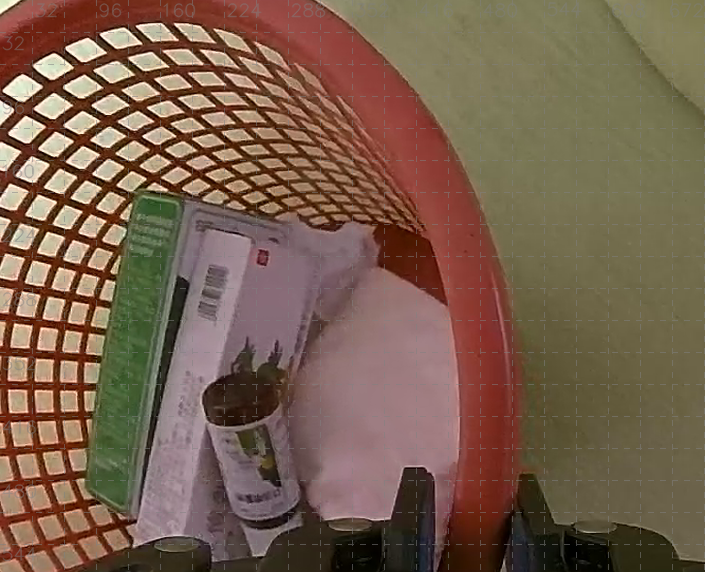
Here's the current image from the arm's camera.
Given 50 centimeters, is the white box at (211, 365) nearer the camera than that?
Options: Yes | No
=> Yes
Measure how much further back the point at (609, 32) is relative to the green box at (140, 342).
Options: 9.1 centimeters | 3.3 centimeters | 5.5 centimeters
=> 5.5 centimeters
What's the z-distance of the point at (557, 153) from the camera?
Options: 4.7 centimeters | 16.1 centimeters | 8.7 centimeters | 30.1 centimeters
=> 30.1 centimeters
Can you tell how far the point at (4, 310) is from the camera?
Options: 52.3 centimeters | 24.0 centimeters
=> 24.0 centimeters
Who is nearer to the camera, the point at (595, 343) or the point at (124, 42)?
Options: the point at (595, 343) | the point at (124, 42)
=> the point at (124, 42)
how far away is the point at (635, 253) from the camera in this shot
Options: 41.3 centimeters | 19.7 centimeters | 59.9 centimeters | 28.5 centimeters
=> 28.5 centimeters
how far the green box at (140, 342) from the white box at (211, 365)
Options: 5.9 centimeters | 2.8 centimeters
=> 2.8 centimeters
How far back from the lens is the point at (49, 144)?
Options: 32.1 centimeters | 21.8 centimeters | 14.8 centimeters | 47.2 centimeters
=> 21.8 centimeters
